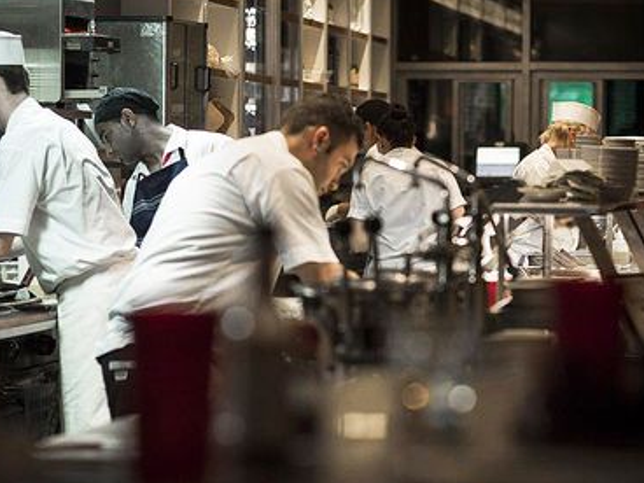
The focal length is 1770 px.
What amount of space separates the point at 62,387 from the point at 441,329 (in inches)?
105

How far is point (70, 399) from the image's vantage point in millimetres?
5064

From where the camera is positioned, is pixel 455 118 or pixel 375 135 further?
pixel 455 118

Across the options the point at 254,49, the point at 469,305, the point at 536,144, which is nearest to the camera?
the point at 469,305

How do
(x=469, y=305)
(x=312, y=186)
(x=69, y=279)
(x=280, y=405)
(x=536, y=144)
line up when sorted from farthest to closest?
(x=536, y=144) > (x=69, y=279) > (x=312, y=186) > (x=469, y=305) > (x=280, y=405)

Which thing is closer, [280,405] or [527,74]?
[280,405]

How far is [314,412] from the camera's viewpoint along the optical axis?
2.05 m

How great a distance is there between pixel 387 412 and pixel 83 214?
2950 mm

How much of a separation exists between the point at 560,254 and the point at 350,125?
2.83 m

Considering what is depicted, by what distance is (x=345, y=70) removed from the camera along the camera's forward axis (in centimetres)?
1264

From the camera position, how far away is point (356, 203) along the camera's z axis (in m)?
7.28

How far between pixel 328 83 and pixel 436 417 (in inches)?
387

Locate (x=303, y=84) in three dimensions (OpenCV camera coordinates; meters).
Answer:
(-0.12, -0.99, 11.16)

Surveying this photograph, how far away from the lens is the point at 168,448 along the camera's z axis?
5.89 ft

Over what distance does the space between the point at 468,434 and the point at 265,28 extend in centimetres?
807

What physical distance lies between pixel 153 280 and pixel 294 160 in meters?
0.46

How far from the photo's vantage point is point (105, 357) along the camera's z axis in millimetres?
4359

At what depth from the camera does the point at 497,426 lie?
215cm

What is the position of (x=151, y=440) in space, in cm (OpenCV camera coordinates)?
(-17, 20, 180)

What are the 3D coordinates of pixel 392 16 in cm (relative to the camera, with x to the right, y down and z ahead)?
(59, -187, 1469)

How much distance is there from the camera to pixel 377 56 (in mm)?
14062

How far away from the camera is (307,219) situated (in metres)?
3.59

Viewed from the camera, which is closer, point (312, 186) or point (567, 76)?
point (312, 186)
